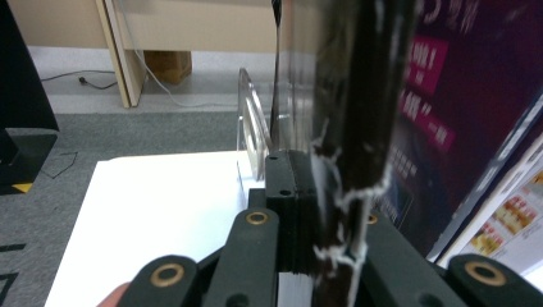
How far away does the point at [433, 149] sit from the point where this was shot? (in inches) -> I'd estimate 5.0 in.
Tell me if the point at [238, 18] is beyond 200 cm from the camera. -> Nope
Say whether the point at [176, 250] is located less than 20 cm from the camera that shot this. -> Nope
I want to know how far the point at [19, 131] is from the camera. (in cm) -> 128.7 cm.
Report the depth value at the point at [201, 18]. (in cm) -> Roughly 131.1 cm from the viewpoint.
